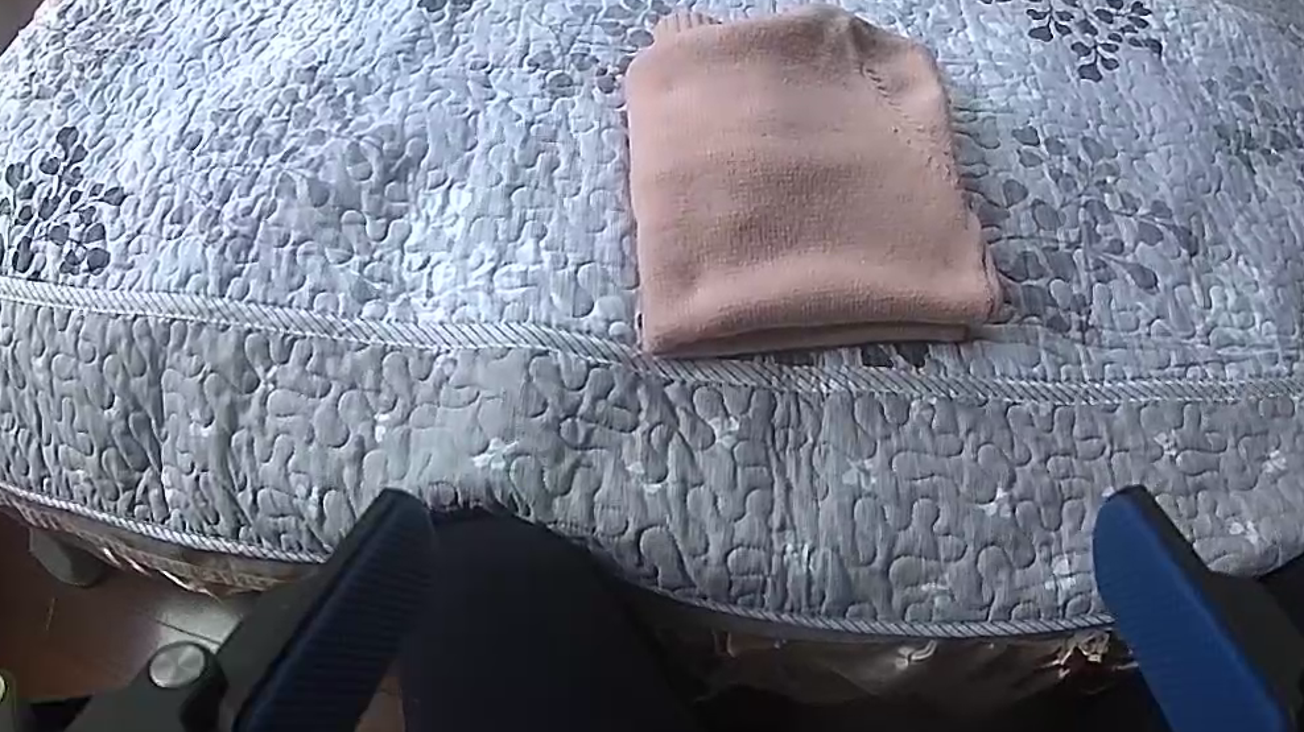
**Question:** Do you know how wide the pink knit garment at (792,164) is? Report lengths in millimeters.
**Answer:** Around 221 mm

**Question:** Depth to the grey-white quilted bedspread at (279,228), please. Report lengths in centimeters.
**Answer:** Around 49.0 cm

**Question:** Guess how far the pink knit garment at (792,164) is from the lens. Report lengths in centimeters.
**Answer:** Around 52.0 cm

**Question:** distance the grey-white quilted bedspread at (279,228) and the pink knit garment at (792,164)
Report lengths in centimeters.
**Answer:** Around 35.7 cm

